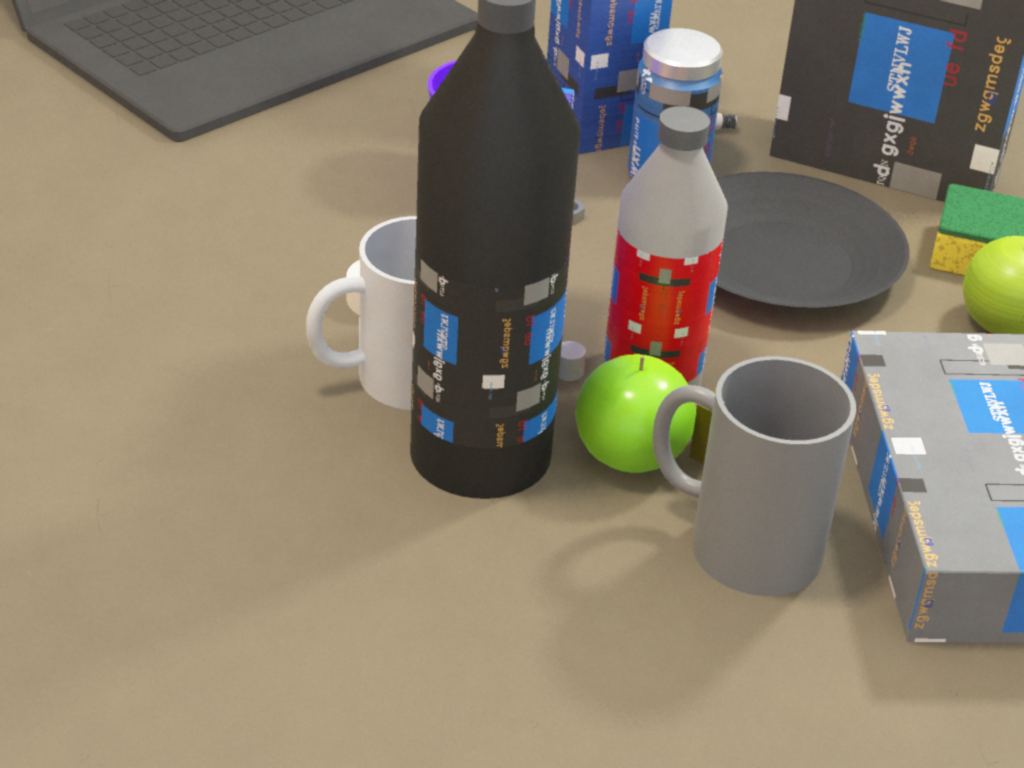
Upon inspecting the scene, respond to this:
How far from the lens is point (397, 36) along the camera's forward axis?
1.534 meters

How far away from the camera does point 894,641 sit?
102.8 centimetres

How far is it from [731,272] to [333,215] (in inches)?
11.48

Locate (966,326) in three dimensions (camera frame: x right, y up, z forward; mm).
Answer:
(315, 40, 1271)

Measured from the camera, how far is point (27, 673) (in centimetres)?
97.4

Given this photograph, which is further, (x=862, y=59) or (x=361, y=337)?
(x=862, y=59)

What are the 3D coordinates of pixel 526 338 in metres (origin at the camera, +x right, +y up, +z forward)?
(0.008, 0.026, 1.035)

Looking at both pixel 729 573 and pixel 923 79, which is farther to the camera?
pixel 923 79

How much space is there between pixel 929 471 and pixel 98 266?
22.98 inches

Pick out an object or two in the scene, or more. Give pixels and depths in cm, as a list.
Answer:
- bottle (668, 251): 110.9 cm
- plate (806, 241): 133.7 cm

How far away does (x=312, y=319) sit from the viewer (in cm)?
112.9

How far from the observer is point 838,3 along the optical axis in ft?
4.401

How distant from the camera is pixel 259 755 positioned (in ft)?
3.081

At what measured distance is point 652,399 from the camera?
3.568 ft

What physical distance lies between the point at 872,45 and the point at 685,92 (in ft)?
0.482

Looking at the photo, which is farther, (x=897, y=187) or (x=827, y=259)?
(x=897, y=187)

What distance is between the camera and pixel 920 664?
101.5cm

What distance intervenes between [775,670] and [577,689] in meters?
0.111
